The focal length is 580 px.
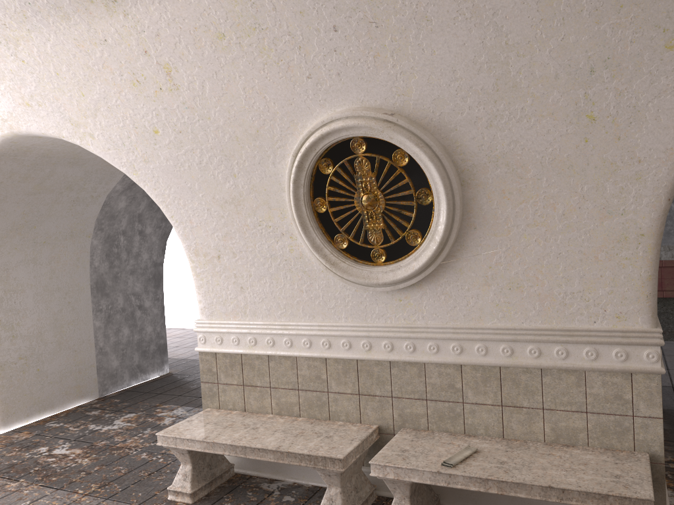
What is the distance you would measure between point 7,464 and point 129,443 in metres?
1.02

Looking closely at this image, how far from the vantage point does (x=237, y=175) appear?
13.9 ft

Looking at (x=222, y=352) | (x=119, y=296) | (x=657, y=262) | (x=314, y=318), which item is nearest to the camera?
(x=657, y=262)

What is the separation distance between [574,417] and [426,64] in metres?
2.29

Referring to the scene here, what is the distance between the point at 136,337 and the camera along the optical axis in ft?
25.5

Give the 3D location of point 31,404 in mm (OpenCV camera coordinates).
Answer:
(-3334, 1662, 6365)

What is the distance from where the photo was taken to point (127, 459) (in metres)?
5.12

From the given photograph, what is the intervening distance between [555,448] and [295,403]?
1.86 m

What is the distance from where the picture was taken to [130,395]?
7202 millimetres

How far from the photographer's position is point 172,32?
3665mm

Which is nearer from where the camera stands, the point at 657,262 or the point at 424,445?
the point at 657,262

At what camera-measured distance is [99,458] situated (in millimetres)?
5174

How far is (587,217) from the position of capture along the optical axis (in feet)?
11.1

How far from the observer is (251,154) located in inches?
161

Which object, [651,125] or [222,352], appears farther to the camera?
[222,352]

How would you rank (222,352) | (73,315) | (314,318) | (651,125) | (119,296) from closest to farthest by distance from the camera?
(651,125)
(314,318)
(222,352)
(73,315)
(119,296)

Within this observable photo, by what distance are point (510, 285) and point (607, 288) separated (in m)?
0.55

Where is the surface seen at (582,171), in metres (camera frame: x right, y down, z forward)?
(1.38, -0.46, 3.30)

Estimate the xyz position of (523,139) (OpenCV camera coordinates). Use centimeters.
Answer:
(107, -65, 334)

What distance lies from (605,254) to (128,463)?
4.14 m

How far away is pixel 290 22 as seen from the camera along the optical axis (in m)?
3.38

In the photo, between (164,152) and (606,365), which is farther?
(164,152)

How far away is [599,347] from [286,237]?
2.19 metres
